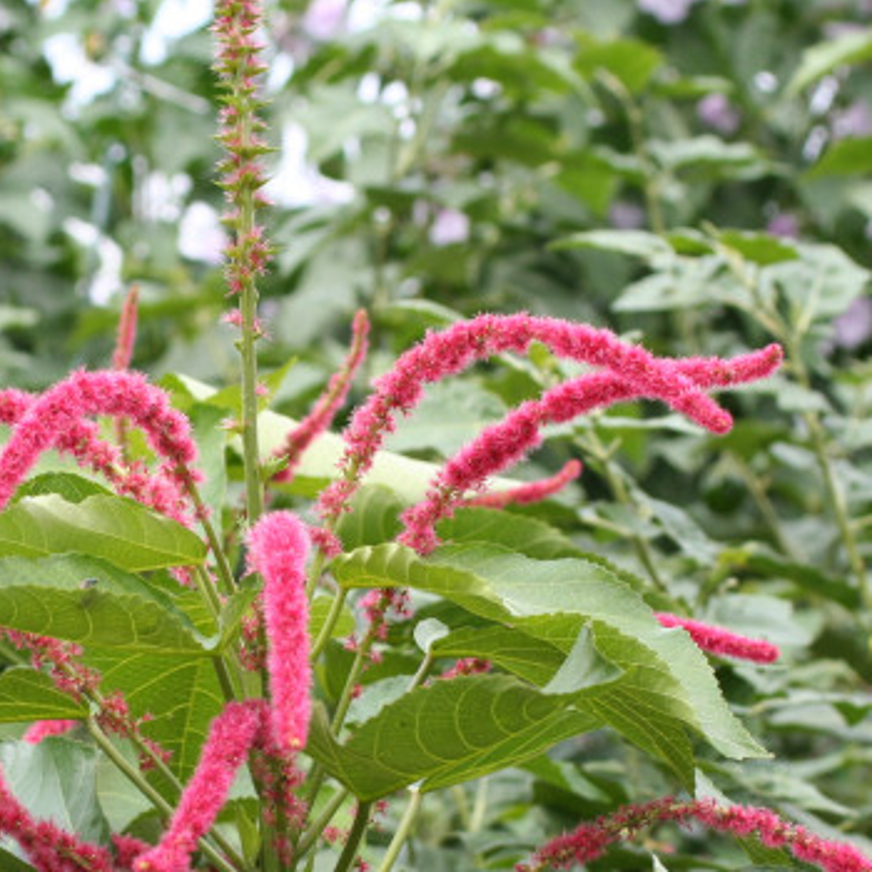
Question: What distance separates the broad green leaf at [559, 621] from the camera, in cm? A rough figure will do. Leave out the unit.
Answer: 71

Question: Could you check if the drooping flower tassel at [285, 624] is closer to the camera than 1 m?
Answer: Yes.

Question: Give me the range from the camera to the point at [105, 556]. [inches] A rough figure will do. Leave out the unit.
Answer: 30

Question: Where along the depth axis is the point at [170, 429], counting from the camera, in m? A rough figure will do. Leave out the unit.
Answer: 0.73

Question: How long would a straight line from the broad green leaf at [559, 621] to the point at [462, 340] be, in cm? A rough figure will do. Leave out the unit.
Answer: 11

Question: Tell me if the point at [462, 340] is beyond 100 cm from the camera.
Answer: No.

